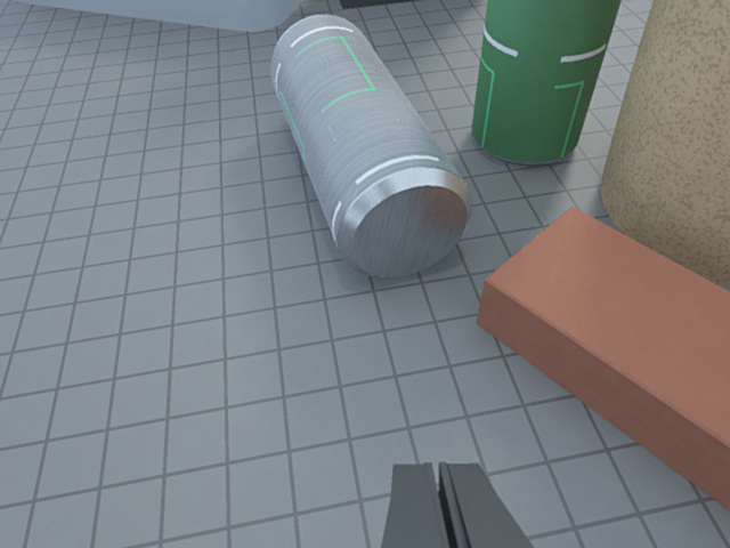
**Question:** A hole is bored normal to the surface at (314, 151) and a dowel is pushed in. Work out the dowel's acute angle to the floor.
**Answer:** 25 degrees.

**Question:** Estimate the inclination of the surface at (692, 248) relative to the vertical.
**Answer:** 4 degrees.

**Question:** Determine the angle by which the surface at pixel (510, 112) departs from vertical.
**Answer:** 0 degrees.

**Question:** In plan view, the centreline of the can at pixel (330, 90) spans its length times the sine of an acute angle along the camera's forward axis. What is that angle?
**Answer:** 72 degrees.

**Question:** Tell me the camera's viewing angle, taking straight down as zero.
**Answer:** 41 degrees.

